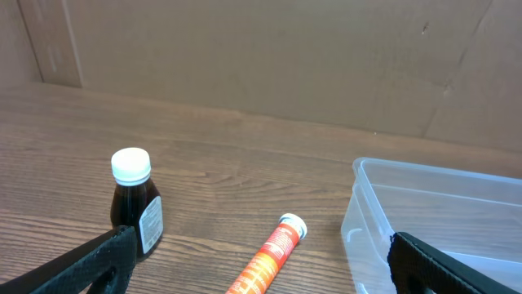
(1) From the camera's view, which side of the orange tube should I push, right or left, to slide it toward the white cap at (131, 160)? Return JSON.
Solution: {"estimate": "right"}
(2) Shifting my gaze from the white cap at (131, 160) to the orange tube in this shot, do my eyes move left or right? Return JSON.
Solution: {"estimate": "right"}
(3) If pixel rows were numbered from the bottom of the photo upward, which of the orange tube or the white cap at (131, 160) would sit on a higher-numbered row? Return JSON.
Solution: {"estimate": "the white cap"}
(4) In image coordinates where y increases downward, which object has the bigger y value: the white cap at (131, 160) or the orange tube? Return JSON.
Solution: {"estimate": "the orange tube"}
